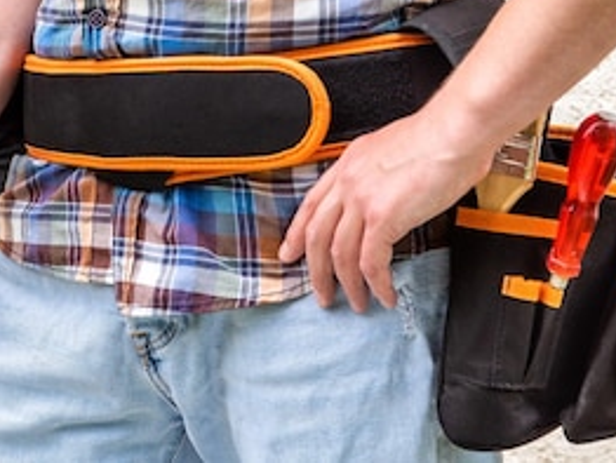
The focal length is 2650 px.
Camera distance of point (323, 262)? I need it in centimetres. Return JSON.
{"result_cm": 188.6}
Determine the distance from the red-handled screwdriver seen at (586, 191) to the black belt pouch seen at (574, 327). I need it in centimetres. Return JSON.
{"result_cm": 11.4}
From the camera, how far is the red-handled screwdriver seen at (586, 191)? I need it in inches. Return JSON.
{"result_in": 74.5}
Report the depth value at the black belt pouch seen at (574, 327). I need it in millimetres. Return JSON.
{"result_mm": 1940}
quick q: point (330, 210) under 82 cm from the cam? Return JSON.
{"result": false}
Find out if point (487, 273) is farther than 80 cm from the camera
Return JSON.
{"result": true}
